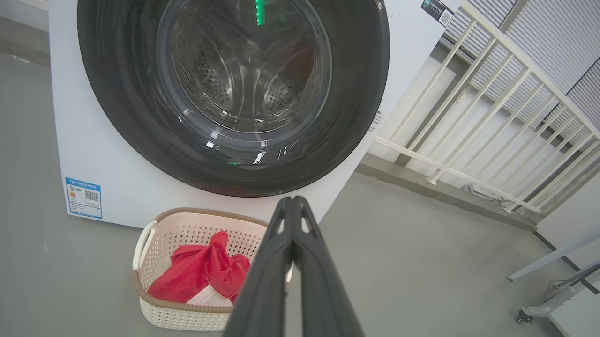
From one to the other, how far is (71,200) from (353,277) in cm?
75.6

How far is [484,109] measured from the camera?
1.592m

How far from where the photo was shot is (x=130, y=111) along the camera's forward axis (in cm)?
37.1

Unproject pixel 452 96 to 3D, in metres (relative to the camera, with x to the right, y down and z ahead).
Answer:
(0.968, -0.431, 1.435)

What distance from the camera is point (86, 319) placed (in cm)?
38.2

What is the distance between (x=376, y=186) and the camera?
1.368m

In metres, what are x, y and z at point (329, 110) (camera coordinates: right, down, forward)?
(0.057, -0.101, 0.435)

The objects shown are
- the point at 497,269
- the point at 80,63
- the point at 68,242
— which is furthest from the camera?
the point at 497,269

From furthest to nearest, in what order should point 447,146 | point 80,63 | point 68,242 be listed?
point 447,146
point 68,242
point 80,63

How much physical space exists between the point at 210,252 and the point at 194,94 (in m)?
0.296

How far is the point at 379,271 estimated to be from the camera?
0.782m

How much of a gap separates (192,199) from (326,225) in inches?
20.09

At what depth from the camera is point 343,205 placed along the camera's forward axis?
1.040m

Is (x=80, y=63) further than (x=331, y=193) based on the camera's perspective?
No

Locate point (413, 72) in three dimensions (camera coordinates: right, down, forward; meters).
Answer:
(0.218, -0.176, 0.436)

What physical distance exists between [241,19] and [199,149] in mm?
241

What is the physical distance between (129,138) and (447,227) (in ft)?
5.064

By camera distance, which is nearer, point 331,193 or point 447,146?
point 331,193

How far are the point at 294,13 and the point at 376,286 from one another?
76.7 cm

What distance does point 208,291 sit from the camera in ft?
1.306

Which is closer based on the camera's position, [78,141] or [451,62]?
[78,141]

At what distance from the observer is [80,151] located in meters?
0.420

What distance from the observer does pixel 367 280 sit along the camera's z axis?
724 millimetres
